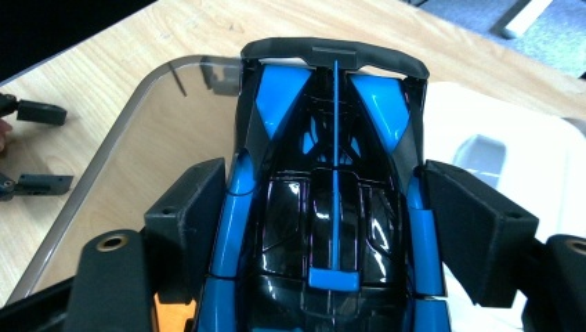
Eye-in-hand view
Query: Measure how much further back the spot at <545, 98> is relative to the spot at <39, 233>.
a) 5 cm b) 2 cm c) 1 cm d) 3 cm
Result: a
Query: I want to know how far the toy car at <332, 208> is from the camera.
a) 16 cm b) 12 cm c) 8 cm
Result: c
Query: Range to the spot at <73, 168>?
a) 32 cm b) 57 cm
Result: a
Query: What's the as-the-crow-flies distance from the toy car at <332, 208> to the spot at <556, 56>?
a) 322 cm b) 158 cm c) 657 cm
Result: b
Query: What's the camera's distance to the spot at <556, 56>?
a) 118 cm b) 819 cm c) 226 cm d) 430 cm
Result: a
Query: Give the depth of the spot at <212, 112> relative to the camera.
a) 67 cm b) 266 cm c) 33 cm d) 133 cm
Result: c
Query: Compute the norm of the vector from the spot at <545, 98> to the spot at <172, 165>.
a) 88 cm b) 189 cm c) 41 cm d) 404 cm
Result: c
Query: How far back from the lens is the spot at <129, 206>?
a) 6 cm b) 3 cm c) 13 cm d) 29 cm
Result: d
